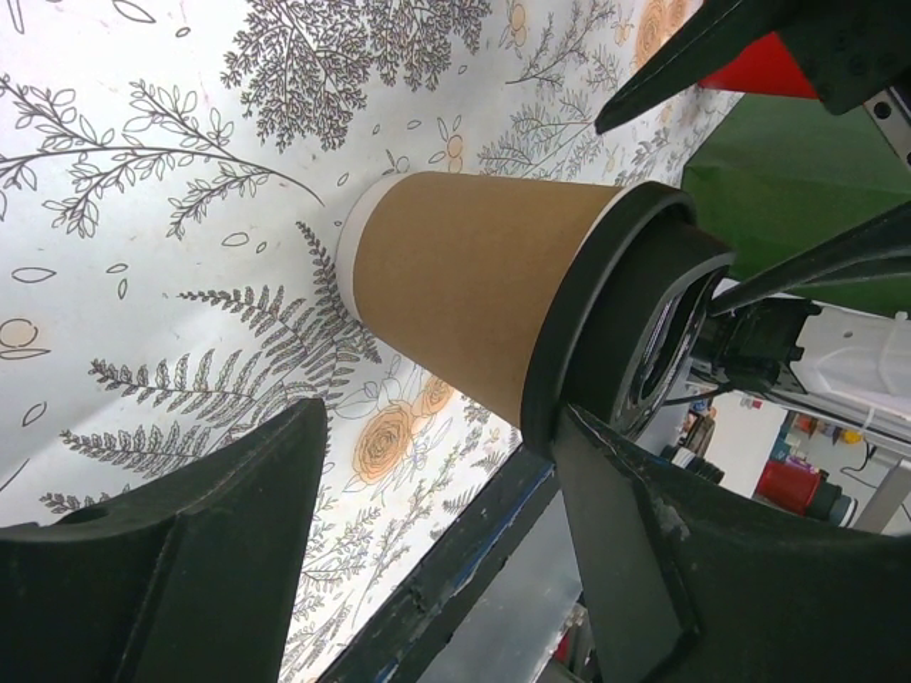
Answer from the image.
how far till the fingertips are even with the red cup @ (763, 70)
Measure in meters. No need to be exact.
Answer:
0.32 meters
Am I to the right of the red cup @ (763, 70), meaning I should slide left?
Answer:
No
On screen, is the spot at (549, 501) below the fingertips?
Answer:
Yes
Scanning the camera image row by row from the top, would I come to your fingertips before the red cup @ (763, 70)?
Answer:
No
